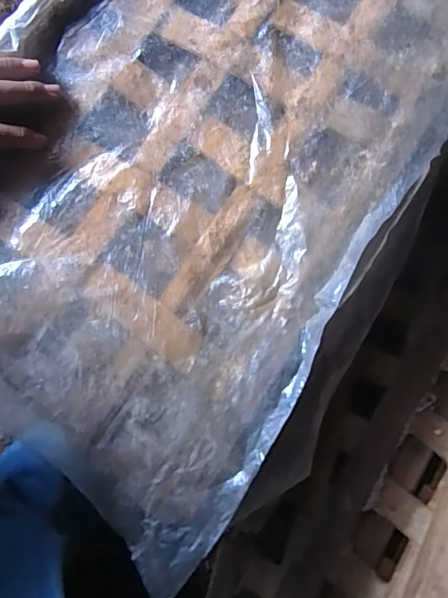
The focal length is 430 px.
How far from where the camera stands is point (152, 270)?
333 mm

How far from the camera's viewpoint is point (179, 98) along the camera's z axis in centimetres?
32.5

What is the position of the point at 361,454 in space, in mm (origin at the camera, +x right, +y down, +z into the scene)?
(126, 130, 484)

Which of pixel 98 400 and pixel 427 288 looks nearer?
pixel 98 400

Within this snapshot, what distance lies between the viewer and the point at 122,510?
0.358 metres

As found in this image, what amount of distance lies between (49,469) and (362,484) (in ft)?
0.995

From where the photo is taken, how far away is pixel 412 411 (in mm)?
471

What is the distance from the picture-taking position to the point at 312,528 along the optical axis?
48.7 centimetres

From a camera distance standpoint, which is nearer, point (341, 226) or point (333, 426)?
point (341, 226)

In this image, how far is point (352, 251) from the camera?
1.111 ft

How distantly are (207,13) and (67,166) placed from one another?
0.179 meters

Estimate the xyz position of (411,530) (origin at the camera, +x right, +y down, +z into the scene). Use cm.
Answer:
(16.0, 18.3, 46.8)

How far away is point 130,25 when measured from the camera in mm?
308

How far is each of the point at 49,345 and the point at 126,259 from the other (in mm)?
85

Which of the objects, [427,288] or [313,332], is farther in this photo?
[427,288]

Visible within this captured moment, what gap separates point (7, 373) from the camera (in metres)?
0.334

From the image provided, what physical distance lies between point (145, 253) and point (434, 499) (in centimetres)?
34.7

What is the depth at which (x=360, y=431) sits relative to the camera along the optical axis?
1.627ft

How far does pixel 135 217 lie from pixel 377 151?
0.205 meters

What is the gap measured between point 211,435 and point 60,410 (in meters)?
0.110

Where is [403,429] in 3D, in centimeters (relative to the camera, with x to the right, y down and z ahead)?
(16.3, 10.4, 46.8)
